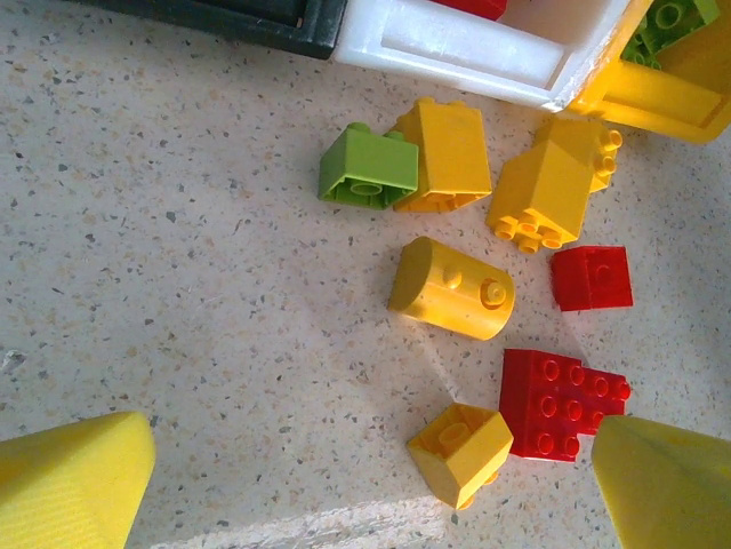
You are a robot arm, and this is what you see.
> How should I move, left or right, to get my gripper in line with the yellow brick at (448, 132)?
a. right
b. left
a.
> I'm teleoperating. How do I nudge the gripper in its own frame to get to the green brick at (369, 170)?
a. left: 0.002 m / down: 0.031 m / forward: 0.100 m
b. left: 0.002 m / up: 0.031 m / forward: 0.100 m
b.
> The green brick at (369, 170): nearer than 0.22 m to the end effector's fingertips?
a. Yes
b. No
a.
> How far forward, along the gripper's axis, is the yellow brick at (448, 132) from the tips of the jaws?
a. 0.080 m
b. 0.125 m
b.
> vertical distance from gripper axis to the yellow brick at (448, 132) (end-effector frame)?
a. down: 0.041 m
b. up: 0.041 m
b.
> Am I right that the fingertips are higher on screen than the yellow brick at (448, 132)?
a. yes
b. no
b.
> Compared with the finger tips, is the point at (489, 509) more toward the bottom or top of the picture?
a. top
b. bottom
b.
